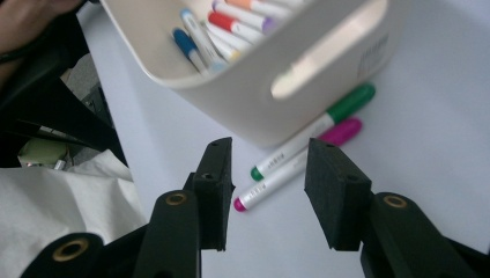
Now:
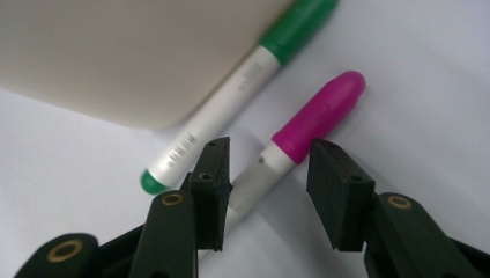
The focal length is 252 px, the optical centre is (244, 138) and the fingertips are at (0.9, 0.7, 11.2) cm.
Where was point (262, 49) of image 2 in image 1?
[327, 115]
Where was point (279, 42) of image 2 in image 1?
[336, 112]
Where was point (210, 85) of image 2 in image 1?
[296, 130]
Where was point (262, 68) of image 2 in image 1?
[325, 126]
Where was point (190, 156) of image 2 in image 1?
[279, 164]
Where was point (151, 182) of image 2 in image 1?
[257, 173]
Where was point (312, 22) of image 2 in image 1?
[357, 104]
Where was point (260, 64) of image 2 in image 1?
[324, 123]
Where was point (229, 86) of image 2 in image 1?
[306, 132]
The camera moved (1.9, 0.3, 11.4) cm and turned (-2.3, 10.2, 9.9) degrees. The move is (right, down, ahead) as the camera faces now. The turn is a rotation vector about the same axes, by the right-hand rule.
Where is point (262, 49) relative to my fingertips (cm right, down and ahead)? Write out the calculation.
Same point in image 1: (327, 115)
Lens distortion: small
Corrected for the turn = (327, 115) rotated by (2.3, -10.2, -9.9) degrees = (274, 96)
Disparity in y = 96 - 49 = 47 px
Pixels from centre = 96 - 138 = -42 px
Depth = (focal length * move down - pixels from centre * move ahead) / disparity = (252 * 0.3 - (-42) * 11.4) / 47 = (75.6 - (-478.8)) / 47 = 554.4 / 47 = 11.8 cm
Right of the camera = (x - centre x) * depth / focal length = (262 - 244) * 11.8 / 252 = 0.8 cm
Down from the camera = (y - centre y) * depth / focal length = (49 - 138) * 11.8 / 252 = -4.2 cm
From the fingertips = (right, down, depth) - fingertips = (0.8, -4.2, 11.8) - (0.9, 0.7, 11.2) = (-0.1, -4.9, 0.6) cm
Between the fingers? no
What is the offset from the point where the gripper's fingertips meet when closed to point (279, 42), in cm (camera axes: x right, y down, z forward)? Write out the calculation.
Same point in image 1: (336, 112)
Lens distortion: small
Corrected for the turn = (336, 112) rotated by (2.3, -10.2, -9.9) degrees = (282, 92)
Disparity in y = 92 - 42 = 50 px
Pixels from centre = 92 - 138 = -46 px
Depth = (focal length * move down - pixels from centre * move ahead) / disparity = (252 * 0.3 - (-46) * 11.4) / 50 = (75.6 - (-524.4)) / 50 = 600 / 50 = 12.0 cm
Right of the camera = (x - centre x) * depth / focal length = (279 - 244) * 12.0 / 252 = 1.7 cm
Down from the camera = (y - centre y) * depth / focal length = (42 - 138) * 12.0 / 252 = -4.6 cm
From the fingertips = (right, down, depth) - fingertips = (1.7, -4.6, 12.0) - (0.9, 0.7, 11.2) = (0.8, -5.3, 0.8) cm
Between the fingers? no
